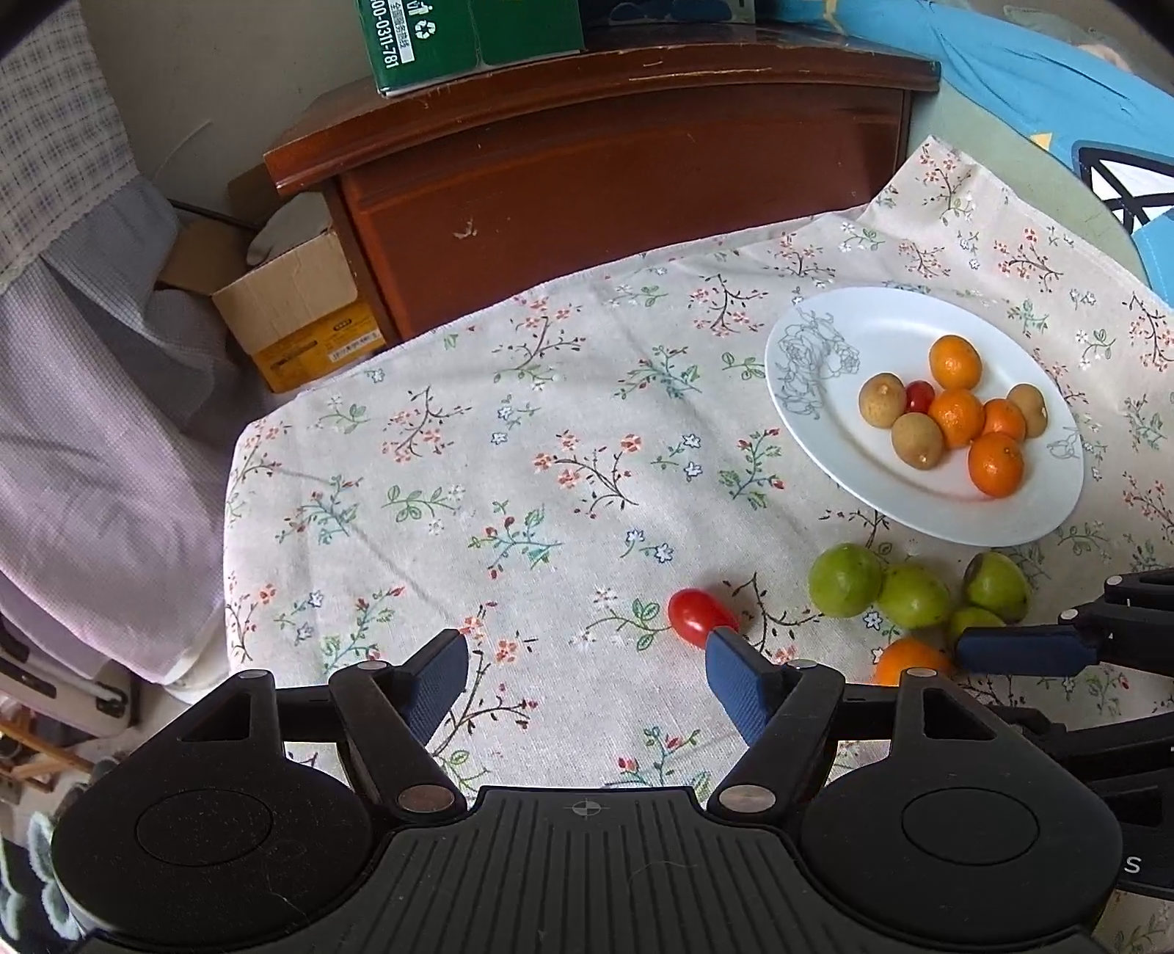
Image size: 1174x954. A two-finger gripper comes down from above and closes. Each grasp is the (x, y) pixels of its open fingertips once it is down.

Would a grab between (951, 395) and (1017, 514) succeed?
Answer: Yes

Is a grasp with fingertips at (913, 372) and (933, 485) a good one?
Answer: Yes

